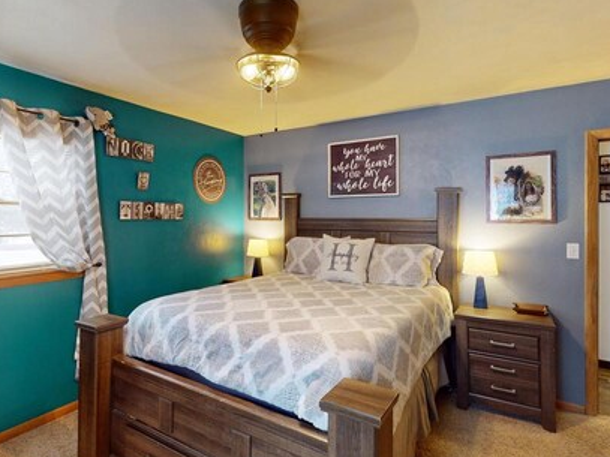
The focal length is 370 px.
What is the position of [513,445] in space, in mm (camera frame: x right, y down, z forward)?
(1263, 1332, 2411)

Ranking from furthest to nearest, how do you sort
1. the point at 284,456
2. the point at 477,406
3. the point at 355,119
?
the point at 355,119
the point at 477,406
the point at 284,456

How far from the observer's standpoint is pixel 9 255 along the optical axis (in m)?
2.37

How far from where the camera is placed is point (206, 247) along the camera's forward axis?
3893 mm

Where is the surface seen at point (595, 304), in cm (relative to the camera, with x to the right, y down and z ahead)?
(209, 55, 286)

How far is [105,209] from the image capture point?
283cm

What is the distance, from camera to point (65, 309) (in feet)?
8.46

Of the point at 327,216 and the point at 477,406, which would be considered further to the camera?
the point at 327,216

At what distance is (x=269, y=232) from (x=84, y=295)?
2.09 metres

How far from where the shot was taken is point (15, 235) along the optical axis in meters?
2.38

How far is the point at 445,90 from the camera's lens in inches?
115

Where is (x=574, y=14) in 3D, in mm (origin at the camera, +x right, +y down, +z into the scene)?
(1302, -1050, 1858)

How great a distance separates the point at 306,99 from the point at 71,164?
6.20ft

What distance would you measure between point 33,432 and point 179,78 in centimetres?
262

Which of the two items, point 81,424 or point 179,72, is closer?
point 81,424

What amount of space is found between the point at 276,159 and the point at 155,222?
158cm

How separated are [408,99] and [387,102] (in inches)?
6.8

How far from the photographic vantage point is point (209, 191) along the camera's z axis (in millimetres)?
3894

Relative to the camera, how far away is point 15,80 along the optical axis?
2.24 m

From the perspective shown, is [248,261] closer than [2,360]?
No

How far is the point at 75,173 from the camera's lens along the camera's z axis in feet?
8.37

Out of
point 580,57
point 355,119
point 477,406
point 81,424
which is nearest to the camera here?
point 81,424

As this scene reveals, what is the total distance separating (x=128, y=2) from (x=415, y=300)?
7.83 ft
